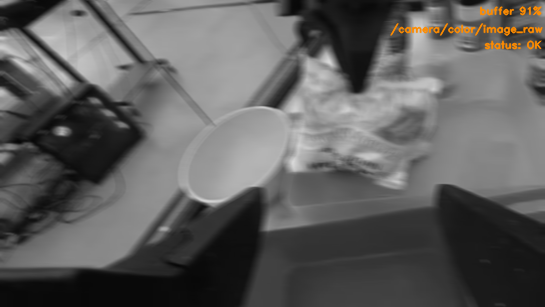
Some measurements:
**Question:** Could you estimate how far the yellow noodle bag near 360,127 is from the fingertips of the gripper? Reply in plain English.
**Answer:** Straight-line range from the fingertips to the yellow noodle bag near 360,127: 16.6 centimeters.

